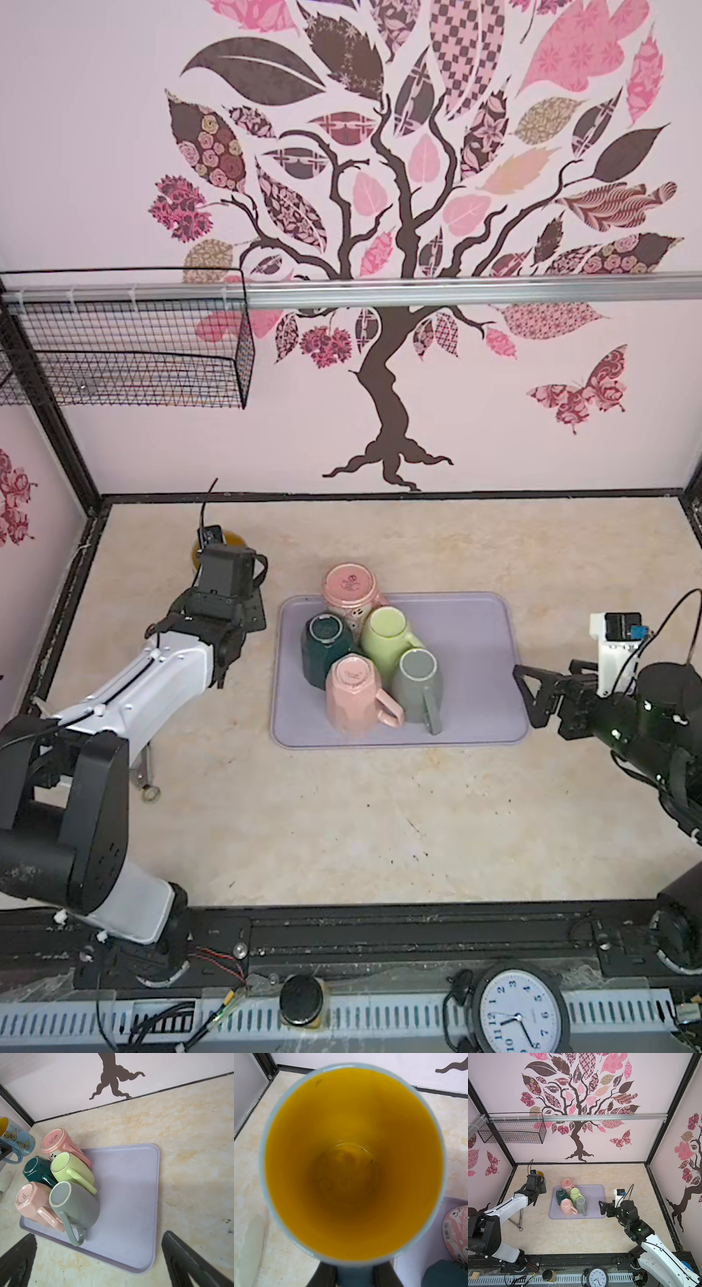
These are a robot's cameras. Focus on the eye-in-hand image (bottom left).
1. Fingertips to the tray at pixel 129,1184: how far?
23.9 cm away.
